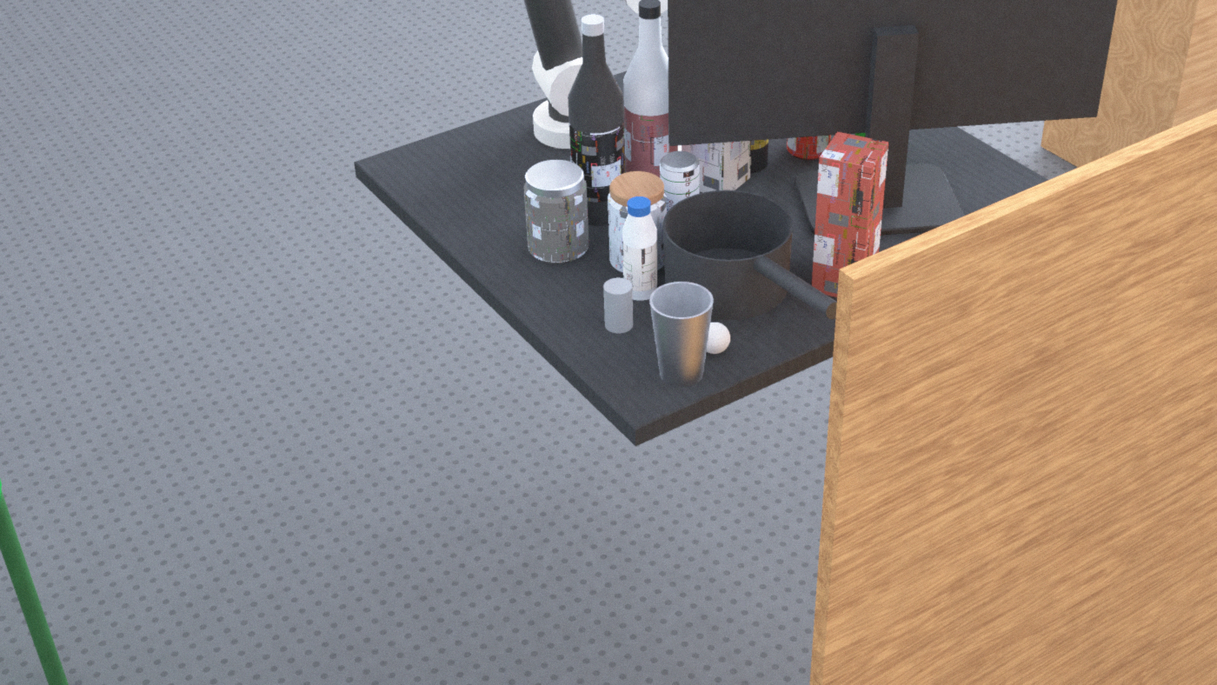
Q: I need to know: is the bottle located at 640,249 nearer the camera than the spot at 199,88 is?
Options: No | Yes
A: Yes
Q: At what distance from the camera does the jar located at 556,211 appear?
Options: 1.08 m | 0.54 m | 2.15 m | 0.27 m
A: 2.15 m
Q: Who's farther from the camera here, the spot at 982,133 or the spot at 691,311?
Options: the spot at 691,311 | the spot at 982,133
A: the spot at 982,133
